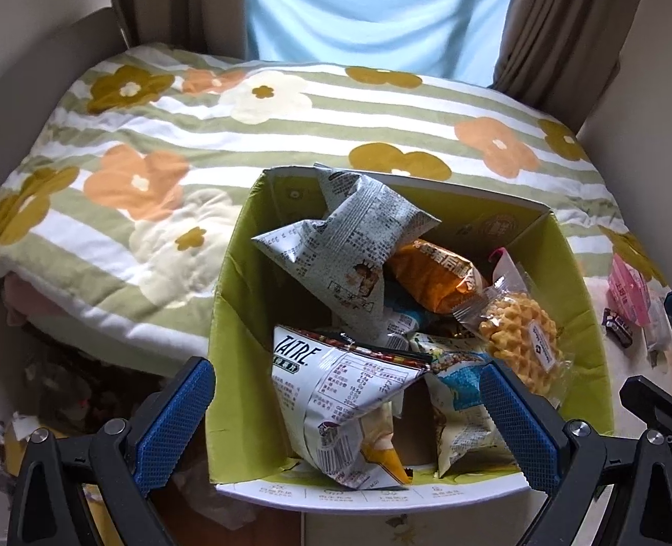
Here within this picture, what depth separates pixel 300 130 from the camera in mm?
747

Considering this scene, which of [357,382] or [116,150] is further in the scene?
[116,150]

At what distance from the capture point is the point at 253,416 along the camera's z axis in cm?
19.6

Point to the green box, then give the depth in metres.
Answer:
(231, 327), 0.203 metres

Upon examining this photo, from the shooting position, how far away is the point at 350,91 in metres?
0.855

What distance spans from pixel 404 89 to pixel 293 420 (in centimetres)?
101.9

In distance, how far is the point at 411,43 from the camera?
1.069 m

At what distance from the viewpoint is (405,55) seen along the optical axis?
112.4 cm

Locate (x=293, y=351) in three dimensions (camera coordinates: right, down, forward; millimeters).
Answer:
(-27, 50, 198)

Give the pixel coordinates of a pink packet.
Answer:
[628, 286]

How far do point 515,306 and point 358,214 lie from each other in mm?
140

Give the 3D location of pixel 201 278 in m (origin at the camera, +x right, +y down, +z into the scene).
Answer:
(-0.237, 0.009, 0.521)

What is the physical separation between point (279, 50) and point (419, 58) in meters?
0.620

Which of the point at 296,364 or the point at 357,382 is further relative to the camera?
the point at 296,364

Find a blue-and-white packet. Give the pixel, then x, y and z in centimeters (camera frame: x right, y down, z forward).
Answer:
[462,408], at (9.8, 10.7, 21.6)

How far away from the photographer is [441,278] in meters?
0.250

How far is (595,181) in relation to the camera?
2.562ft

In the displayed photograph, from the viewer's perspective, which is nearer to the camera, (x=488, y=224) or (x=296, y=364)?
(x=296, y=364)

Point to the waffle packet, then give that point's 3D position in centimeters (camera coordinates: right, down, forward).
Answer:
[521, 342], at (13.3, 5.0, 19.5)

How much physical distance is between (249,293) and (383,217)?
0.116 meters

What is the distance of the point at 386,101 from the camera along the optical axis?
2.773ft
